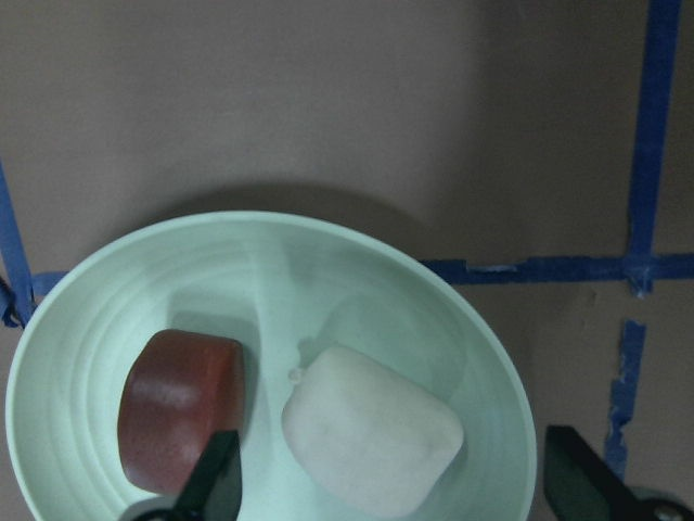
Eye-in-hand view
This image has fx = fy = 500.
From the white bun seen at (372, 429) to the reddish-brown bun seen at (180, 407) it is 2.7 in.
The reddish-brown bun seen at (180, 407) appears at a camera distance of 6.9 in.
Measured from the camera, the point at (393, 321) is 7.5 in away.
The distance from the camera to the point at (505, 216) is 7.1 in.
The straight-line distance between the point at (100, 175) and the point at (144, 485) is 4.5 in.
